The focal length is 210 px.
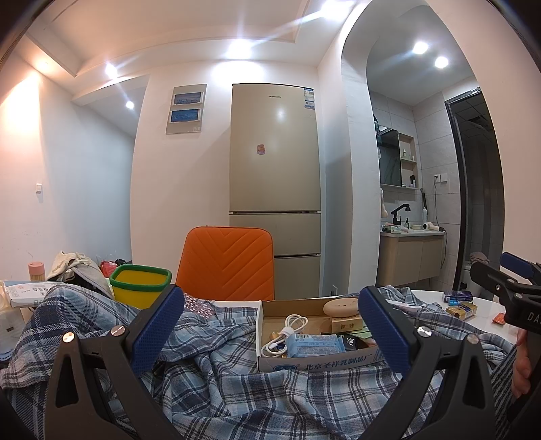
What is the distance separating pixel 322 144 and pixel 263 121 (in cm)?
77.0

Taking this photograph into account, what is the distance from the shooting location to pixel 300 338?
259 millimetres

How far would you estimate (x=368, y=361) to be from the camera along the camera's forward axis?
0.23 metres

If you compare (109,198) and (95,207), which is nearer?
(95,207)

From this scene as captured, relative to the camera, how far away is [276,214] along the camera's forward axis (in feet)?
3.72

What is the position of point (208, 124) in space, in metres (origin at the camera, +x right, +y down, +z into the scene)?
(-0.511, -0.843, 1.534)

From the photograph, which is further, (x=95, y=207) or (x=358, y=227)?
(x=95, y=207)

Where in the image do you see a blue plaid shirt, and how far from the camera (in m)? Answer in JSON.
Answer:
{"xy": [216, 382], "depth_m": 0.200}

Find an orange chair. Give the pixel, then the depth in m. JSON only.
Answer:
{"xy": [228, 260], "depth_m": 0.702}

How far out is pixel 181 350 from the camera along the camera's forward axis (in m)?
0.23

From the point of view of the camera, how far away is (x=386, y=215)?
1312 millimetres

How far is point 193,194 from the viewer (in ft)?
5.12

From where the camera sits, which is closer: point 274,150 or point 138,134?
point 274,150

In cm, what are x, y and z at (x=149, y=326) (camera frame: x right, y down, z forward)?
(-4.9, 4.1, 6.8)

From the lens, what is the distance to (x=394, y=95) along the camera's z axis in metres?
1.68

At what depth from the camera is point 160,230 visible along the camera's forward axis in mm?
1543

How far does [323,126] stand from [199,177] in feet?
3.79

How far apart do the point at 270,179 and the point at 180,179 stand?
33.29 inches

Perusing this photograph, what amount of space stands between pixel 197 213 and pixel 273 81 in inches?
53.98
